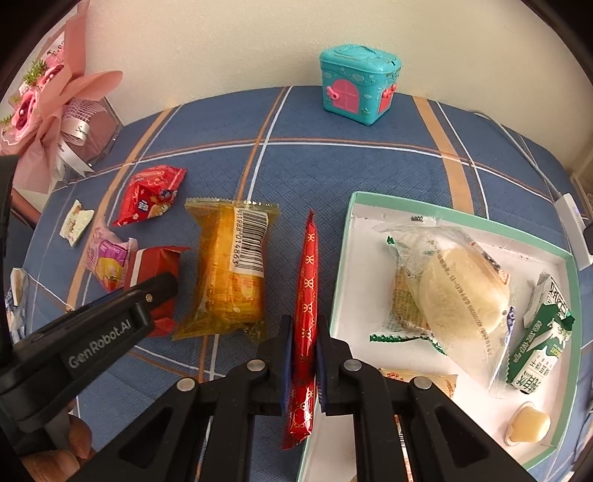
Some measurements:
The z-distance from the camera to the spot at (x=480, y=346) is 8 cm.
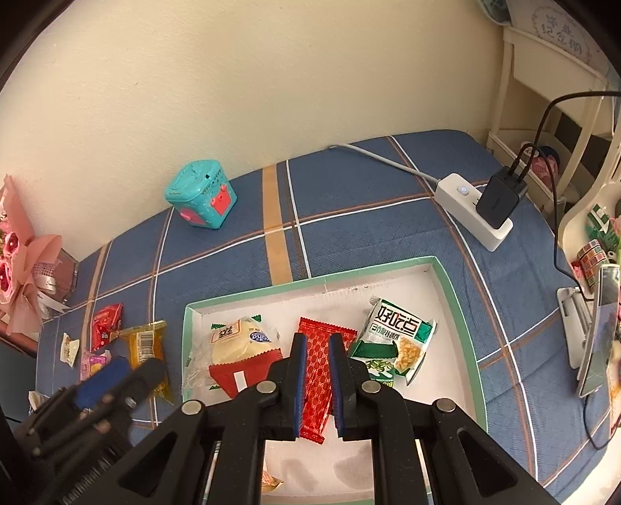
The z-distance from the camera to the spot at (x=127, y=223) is 42 cm.
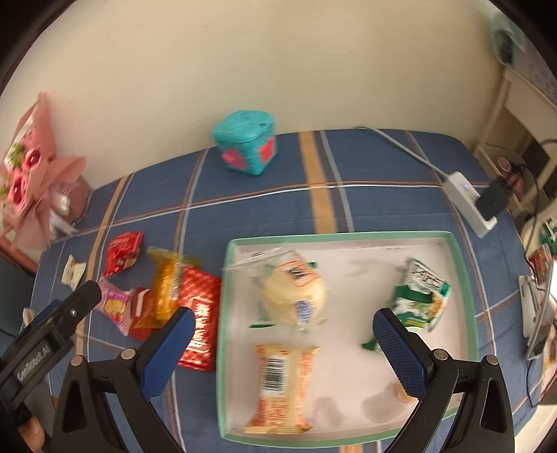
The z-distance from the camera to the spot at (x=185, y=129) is 35 cm.
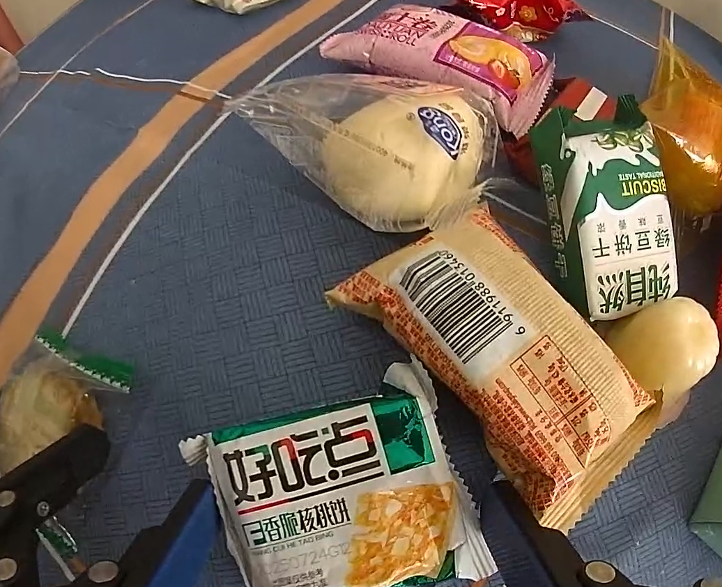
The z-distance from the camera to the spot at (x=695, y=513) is 10 cm.
